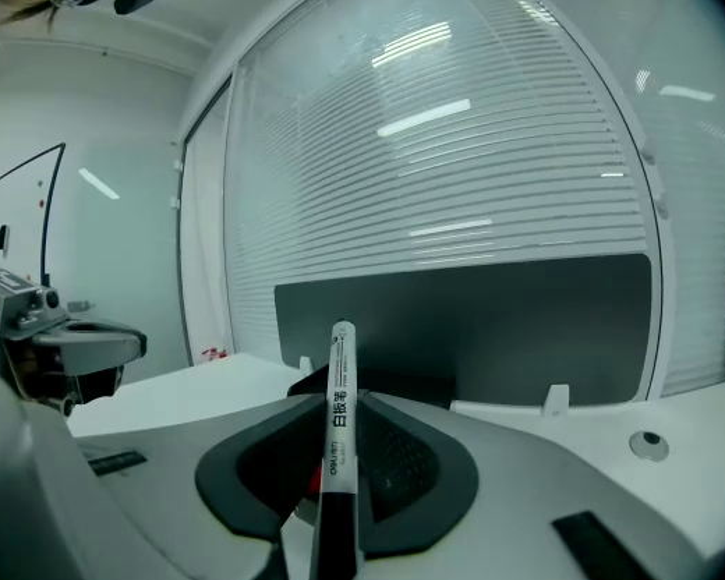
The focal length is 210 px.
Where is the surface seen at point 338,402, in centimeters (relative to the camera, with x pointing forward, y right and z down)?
(10.7, -1.3, 6.2)

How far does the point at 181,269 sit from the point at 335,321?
1.521m

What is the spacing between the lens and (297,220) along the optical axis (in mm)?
559

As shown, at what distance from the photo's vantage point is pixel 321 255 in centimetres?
52.5

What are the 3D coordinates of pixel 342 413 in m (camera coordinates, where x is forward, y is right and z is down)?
(0.104, -0.010, 0.067)

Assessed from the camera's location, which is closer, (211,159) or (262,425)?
(262,425)

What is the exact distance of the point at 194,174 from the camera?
1.138m

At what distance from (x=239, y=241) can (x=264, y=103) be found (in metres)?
0.590

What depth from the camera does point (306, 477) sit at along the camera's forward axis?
75 millimetres

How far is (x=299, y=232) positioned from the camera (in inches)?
22.00

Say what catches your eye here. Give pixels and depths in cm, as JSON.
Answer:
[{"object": "marker", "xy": [338, 448], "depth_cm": 9.4}]

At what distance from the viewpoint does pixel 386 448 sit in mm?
82

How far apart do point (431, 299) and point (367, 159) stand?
342 mm

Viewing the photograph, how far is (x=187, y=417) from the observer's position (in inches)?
12.03

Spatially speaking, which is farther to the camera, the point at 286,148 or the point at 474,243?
the point at 286,148

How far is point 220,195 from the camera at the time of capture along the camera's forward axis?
2.507 feet

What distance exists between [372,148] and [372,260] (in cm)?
26.0
